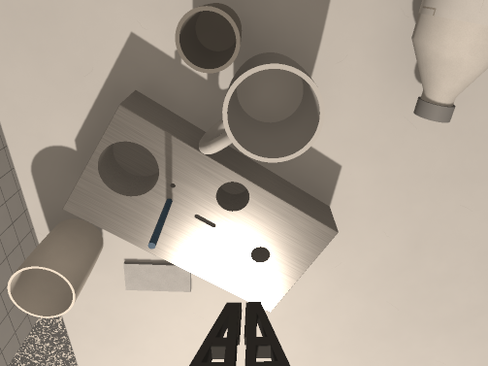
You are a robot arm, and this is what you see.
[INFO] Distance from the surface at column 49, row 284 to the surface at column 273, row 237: 9 in
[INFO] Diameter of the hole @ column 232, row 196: 1 in
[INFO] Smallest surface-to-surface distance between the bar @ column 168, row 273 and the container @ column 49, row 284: 1 in
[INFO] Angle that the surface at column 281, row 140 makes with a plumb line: 2°
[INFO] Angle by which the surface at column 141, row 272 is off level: 0°
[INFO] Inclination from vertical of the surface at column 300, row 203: 0°
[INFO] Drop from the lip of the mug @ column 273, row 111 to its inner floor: 3 in
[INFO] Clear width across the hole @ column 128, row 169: 2 in
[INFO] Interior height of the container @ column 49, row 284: 3 in
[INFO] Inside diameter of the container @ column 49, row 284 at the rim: 2 in
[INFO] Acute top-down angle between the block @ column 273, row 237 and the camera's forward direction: 60°
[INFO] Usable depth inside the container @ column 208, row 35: 3 in
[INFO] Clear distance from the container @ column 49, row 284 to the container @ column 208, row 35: 8 in
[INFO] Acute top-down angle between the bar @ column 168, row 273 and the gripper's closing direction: 5°
